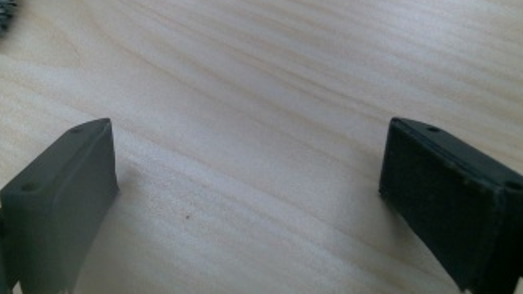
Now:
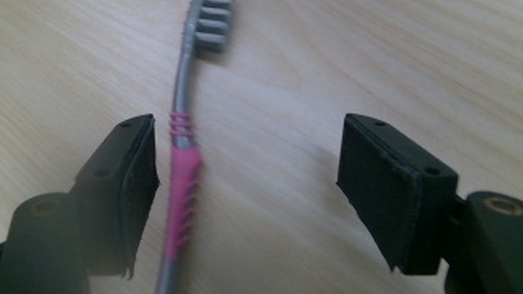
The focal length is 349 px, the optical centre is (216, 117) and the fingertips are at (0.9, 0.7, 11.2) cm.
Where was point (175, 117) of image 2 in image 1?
out of view
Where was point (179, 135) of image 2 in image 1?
out of view
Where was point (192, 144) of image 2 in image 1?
out of view
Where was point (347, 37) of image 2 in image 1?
[134, 18]
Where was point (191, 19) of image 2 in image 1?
out of view
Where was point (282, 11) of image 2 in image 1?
[71, 0]
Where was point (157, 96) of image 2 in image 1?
out of view
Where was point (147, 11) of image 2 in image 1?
out of view
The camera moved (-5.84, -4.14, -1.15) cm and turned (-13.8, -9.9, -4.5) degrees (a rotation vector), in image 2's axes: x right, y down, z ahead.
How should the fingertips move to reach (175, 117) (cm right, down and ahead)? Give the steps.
In image 1: out of view, so can't triangulate
Estimated depth ≈ 13.1 cm
Right of the camera = (x − centre x) × depth ÷ focal length = (175 − 216) × 13.1 ÷ 349 = -1.5 cm
Down from the camera = (y − centre y) × depth ÷ focal length = (117 − 117) × 13.1 ÷ 349 = 0.0 cm
From the fingertips = (right, down, depth) − fingertips = (-1.5, 0.0, 13.1) − (0.9, 0.7, 11.2) = (-2.4, -0.7, 1.9) cm
Between the fingers? no
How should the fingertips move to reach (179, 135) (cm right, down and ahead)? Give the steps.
In image 1: out of view, so can't triangulate
Estimated depth ≈ 12.8 cm
Right of the camera = (x − centre x) × depth ÷ focal length = (179 − 216) × 12.8 ÷ 349 = -1.4 cm
Down from the camera = (y − centre y) × depth ÷ focal length = (135 − 117) × 12.8 ÷ 349 = 0.7 cm
From the fingertips = (right, down, depth) − fingertips = (-1.4, 0.7, 12.8) − (0.9, 0.7, 11.2) = (-2.3, 0.0, 1.6) cm
Between the fingers? no
